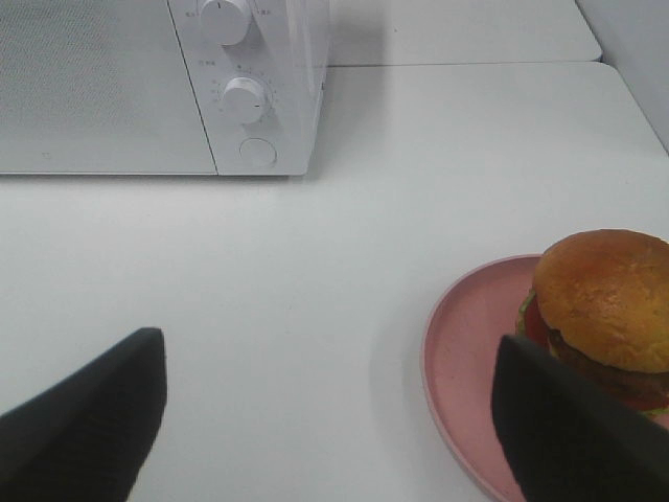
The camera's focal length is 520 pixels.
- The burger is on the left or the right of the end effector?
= right
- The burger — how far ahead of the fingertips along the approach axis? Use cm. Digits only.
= 13.0
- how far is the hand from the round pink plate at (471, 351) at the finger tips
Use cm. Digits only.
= 27.1
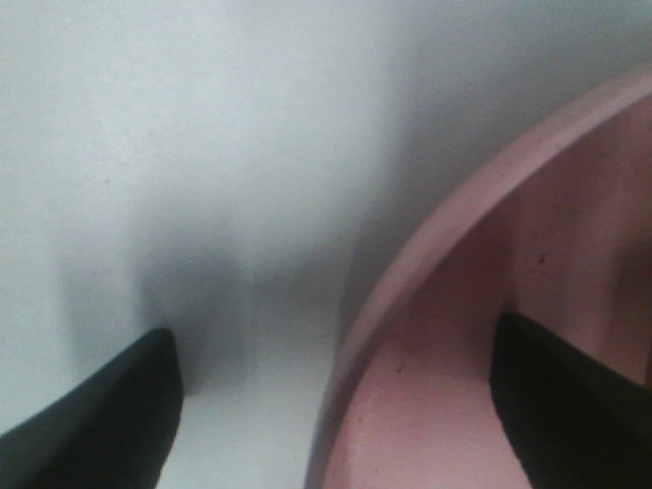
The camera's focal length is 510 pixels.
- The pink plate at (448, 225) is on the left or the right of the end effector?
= right
